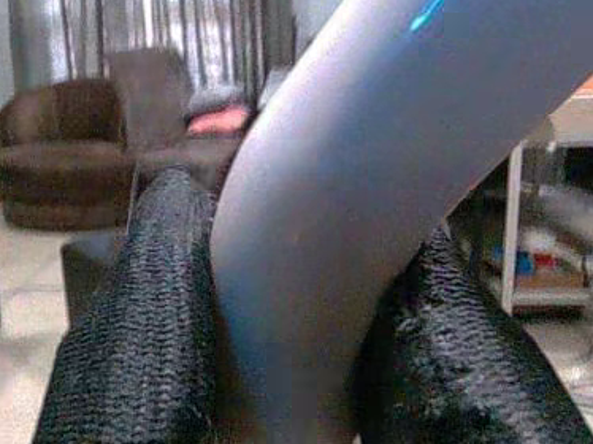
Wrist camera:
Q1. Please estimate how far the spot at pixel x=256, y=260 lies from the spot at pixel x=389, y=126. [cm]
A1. 2.0 centimetres

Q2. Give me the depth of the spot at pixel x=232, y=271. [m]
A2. 0.071 metres

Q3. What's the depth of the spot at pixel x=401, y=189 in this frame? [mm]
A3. 65 millimetres

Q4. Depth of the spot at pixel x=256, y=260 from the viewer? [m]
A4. 0.069 metres

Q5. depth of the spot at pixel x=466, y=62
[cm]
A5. 6.2 centimetres

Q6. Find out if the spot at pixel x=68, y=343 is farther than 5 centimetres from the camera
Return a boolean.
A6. True

